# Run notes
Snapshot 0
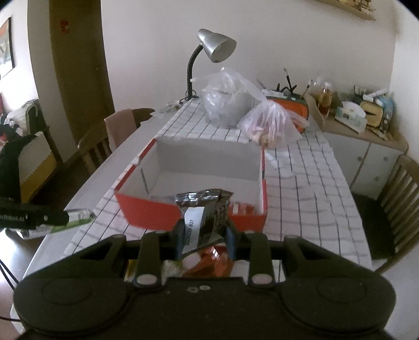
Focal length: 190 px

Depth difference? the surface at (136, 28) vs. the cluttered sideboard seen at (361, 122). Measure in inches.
about 6.8in

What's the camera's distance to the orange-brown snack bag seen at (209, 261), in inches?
about 11.6in

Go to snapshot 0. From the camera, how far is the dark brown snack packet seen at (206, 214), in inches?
about 5.0in

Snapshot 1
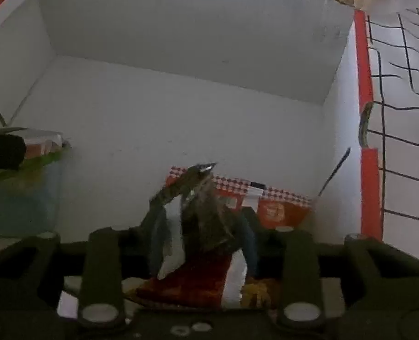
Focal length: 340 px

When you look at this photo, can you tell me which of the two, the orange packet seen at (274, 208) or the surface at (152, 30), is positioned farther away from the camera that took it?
the surface at (152, 30)

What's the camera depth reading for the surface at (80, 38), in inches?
about 11.5in

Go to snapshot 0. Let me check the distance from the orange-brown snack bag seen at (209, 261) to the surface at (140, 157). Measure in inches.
about 10.8in

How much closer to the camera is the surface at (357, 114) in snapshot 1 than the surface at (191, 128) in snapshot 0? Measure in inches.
23.1in

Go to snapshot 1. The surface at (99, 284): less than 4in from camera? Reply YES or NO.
YES

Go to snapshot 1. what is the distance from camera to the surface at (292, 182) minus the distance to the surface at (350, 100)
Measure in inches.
about 2.5in

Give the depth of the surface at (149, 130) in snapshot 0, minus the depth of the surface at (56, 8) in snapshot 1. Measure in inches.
20.0in

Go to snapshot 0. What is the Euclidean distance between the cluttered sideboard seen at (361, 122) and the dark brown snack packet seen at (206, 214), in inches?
about 38.6in

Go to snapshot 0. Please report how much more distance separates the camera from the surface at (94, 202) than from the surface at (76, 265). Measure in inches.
about 16.1in

